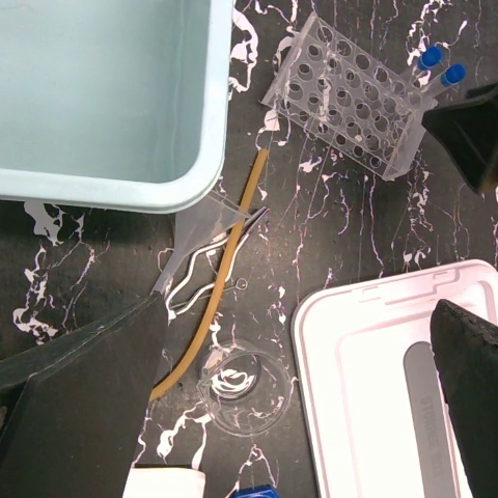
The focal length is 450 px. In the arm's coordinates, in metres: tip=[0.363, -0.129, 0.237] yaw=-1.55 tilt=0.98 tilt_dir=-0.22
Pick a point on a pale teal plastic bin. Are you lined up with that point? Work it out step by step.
Pale teal plastic bin: at (36, 93)
Spot straight below the gripper: (206, 293)
Offset right in the picture ≈ -0.123 m
Offset up in the picture ≈ 0.143 m
Picture right, in the arm's axes = (cos(yaw), sin(yaw)) = (cos(-1.55), sin(-1.55)) = (0.021, -1.000)
Picture up, in the arm's axes = (-sin(yaw), cos(yaw)) = (1.000, 0.021)
Move = offset right · picture right + offset up · picture up = -0.123 · (0.021, -1.000) + 0.143 · (1.000, 0.021) = (0.140, 0.126) m
Target = tip + move = (0.363, -0.129) + (0.140, 0.126) = (0.503, -0.003) m
Distance to move = √(0.140² + 0.126²) = 0.188 m
Lined up (within 0.02 m)? 0.188 ≥ 0.02, so no
